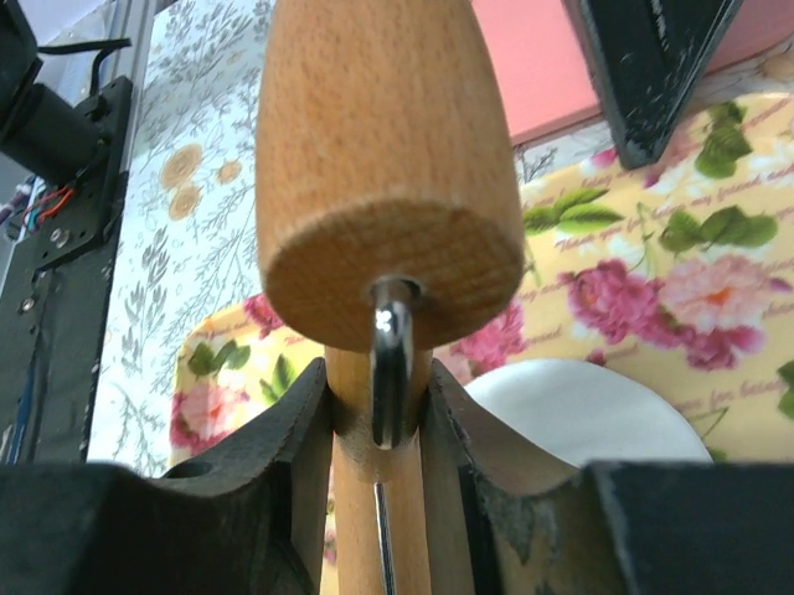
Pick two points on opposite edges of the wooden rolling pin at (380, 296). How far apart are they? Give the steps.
Physical span ~ 3.8 cm
Edges: (270, 300), (513, 292)
Apparent span = sqrt((513 - 270)**2 + (300 - 292)**2) = 243 px
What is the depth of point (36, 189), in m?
0.49
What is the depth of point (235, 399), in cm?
26.5
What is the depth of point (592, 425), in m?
0.18
